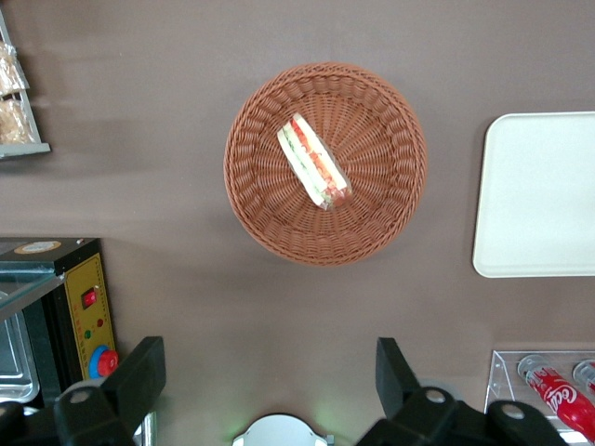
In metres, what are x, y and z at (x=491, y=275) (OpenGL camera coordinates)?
(0.326, -0.081, -0.612)

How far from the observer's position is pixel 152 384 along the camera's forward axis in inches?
5.39

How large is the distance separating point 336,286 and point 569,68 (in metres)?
0.484

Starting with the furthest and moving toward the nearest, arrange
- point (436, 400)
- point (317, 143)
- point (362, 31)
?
point (362, 31) > point (317, 143) > point (436, 400)

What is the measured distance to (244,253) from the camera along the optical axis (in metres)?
0.619

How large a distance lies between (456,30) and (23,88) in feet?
2.110

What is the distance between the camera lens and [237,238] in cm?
61.2

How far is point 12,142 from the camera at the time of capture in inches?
21.84

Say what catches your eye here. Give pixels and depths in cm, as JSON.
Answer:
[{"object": "cream tray", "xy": [539, 195], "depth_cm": 57.6}, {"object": "round reddish-brown basket", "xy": [260, 195], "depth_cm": 57.9}, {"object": "black appliance", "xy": [74, 307], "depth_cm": 54.3}, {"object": "sandwich", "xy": [314, 160], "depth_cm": 48.0}]

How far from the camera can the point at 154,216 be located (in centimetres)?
60.5

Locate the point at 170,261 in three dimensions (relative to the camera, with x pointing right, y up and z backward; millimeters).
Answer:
(-226, -59, -627)

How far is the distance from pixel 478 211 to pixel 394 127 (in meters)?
0.202

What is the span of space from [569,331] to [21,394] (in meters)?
0.905

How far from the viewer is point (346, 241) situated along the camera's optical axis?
0.581 meters

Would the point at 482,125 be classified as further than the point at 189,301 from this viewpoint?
No

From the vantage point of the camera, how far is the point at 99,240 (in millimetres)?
619

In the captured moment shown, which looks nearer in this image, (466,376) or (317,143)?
(317,143)

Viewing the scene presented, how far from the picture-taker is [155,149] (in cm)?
57.5
